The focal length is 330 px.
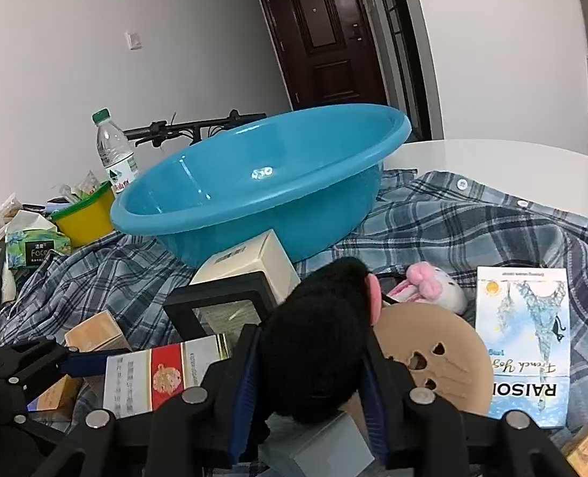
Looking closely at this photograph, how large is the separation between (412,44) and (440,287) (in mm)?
2538

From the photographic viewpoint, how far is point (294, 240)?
276mm

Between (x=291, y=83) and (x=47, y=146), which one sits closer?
(x=47, y=146)

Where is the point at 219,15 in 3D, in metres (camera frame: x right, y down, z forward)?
(-0.597, -1.760, 2.109)

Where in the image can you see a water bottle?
(115, 154)

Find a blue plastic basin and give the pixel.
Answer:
(262, 181)

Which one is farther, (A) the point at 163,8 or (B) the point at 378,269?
(A) the point at 163,8

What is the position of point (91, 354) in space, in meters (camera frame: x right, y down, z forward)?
(-0.142, 0.079, 0.187)

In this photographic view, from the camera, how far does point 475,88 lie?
1273 mm

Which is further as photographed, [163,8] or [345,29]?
[345,29]

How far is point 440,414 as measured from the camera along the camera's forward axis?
65mm

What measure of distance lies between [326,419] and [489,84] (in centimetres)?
167.1

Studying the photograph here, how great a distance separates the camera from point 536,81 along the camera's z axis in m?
1.158

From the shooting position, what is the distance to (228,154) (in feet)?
1.618

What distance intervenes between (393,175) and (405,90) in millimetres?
2909

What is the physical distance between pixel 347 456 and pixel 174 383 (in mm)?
112

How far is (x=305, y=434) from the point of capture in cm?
9.5

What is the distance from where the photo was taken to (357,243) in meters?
0.308

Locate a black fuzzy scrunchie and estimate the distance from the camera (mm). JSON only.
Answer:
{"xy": [321, 352], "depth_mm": 91}

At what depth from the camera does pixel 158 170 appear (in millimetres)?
433
